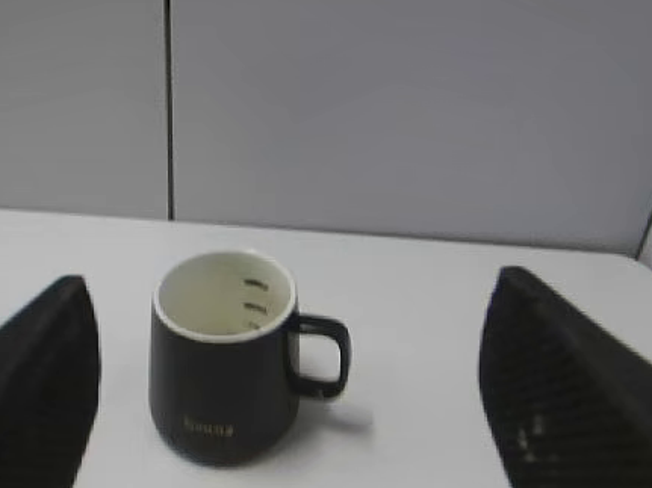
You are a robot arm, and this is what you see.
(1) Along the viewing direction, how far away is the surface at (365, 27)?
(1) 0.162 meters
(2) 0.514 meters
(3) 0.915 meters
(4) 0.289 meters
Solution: (2)
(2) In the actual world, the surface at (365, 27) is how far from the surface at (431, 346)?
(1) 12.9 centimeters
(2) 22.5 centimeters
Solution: (2)
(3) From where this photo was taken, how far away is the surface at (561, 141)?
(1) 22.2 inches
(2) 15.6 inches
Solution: (1)
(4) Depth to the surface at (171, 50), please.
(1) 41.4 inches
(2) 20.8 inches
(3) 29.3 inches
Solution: (2)
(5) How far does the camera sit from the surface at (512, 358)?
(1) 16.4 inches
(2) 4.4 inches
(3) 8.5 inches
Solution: (2)
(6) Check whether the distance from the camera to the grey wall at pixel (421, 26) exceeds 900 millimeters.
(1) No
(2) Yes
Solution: (1)
